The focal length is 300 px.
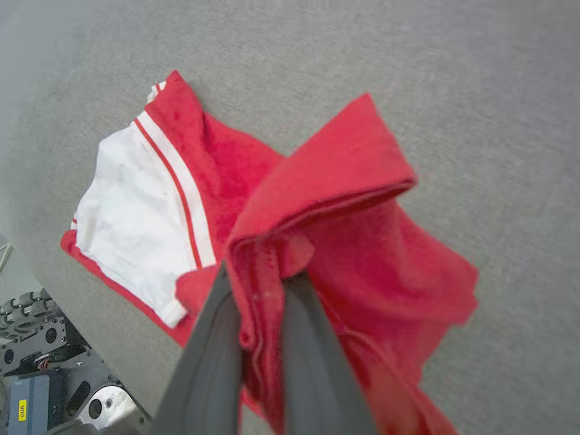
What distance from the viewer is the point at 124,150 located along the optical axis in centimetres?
23.7

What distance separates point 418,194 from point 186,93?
20.2cm

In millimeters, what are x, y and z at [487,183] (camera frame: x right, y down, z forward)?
(119, -21, 189)

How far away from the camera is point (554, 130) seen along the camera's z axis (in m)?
0.192

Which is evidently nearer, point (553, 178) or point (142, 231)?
point (553, 178)

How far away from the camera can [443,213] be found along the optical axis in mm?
189

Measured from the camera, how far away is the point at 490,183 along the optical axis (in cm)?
18.9

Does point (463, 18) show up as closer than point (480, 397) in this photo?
No

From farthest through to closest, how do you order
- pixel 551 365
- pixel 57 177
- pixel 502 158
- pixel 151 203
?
pixel 57 177, pixel 151 203, pixel 502 158, pixel 551 365

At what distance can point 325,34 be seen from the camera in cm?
25.0

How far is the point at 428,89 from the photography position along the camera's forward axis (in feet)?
0.706

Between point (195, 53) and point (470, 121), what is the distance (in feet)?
0.791

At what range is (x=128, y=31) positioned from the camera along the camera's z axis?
31.1cm

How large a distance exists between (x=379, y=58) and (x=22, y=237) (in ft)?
1.216

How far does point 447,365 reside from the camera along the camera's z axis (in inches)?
6.67

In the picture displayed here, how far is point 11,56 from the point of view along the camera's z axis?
0.362 m

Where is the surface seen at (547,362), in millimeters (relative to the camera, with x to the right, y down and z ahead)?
(133, 75, 161)

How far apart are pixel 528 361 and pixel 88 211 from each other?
316 millimetres

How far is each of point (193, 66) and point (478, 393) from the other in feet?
1.058

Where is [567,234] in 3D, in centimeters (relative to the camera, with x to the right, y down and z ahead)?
(15.4, 1.0, 17.4)

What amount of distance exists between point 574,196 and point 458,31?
0.141 metres

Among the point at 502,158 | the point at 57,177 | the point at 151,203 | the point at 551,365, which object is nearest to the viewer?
the point at 551,365

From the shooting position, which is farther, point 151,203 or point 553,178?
point 151,203
